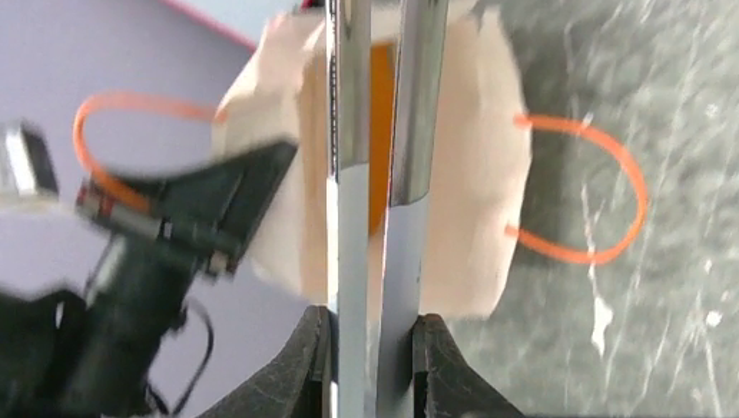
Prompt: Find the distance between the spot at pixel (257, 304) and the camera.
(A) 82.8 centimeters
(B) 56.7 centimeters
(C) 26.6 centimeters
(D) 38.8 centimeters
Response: (A)

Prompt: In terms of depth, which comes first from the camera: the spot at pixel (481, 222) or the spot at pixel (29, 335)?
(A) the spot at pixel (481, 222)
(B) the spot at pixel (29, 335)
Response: (B)

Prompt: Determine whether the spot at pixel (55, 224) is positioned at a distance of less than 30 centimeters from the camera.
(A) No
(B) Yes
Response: (A)

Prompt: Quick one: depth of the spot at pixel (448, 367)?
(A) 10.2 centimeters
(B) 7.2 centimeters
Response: (A)

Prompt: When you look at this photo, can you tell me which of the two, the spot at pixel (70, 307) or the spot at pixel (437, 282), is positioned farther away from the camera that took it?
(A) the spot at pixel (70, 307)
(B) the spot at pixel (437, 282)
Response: (B)

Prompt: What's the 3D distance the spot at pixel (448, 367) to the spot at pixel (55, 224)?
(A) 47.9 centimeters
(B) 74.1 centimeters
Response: (B)

